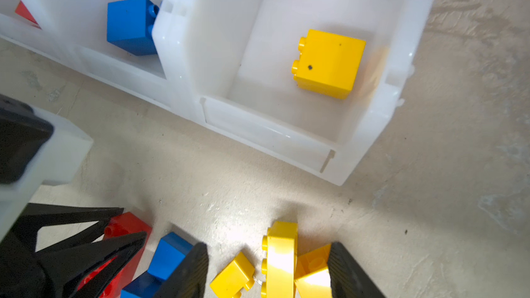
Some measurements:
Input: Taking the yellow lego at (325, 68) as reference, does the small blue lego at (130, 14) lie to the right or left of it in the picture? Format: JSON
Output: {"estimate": "left"}
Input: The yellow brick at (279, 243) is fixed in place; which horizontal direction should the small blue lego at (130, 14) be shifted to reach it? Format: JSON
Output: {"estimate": "right"}
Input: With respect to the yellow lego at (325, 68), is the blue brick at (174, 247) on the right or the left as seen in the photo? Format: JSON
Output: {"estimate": "left"}
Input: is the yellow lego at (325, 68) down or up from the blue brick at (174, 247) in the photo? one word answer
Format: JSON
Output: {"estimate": "up"}
